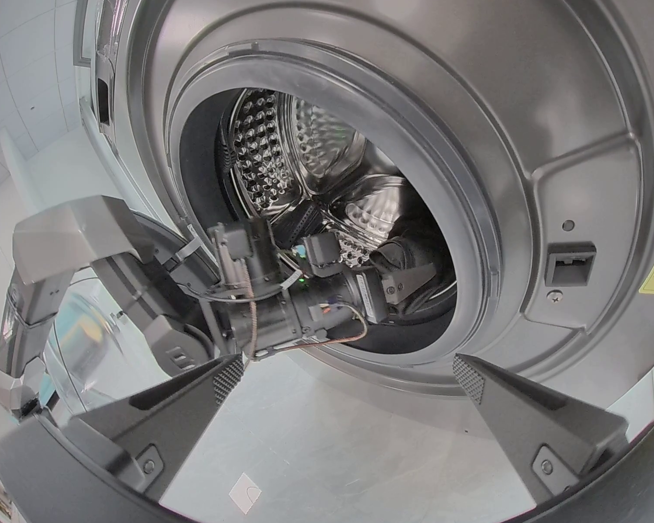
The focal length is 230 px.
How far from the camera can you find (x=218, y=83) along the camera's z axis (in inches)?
3.75

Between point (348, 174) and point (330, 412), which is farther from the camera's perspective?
point (330, 412)

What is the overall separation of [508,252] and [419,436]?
50.2 cm

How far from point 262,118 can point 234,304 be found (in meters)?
0.385

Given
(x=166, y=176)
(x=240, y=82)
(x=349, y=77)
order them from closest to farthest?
(x=349, y=77)
(x=240, y=82)
(x=166, y=176)

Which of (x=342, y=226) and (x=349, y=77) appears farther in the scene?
(x=342, y=226)

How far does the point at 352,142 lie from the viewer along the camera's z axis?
1.256ft

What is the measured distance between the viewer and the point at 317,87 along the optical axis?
75 millimetres

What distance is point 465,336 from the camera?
13.5 centimetres

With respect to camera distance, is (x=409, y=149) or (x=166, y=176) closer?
(x=409, y=149)

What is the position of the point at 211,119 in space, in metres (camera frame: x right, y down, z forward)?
(-0.104, -0.122, 0.164)

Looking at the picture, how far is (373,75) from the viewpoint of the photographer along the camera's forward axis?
0.212 feet

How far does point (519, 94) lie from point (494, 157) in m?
0.025

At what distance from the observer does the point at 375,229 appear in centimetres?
50.9

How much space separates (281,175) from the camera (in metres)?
0.479

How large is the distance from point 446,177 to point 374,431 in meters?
0.569

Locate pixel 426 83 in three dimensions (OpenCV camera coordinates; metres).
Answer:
(0.034, -0.061, 0.059)

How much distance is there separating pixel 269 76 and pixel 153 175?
0.876 feet

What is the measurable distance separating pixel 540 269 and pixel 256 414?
0.792m

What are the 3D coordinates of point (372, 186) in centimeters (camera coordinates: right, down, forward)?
(9.1, -15.3, 43.6)

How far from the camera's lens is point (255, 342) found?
0.186 meters

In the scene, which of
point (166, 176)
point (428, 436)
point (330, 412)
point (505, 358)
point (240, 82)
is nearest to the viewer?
point (240, 82)

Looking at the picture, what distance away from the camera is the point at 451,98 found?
5.8 centimetres
